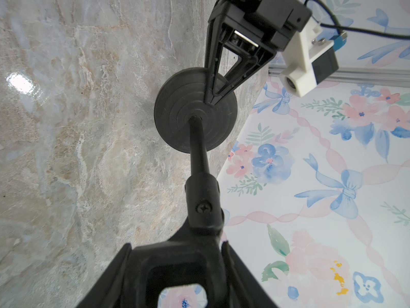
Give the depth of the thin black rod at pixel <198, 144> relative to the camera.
It's about 174 mm away.
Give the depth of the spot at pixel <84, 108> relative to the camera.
It's about 210 mm away.
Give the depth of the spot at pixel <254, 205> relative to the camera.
It's about 647 mm away.
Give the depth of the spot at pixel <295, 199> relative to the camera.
It's about 619 mm away.
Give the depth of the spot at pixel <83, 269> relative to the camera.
It's about 288 mm away.
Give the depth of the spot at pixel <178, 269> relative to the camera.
It's about 77 mm away.
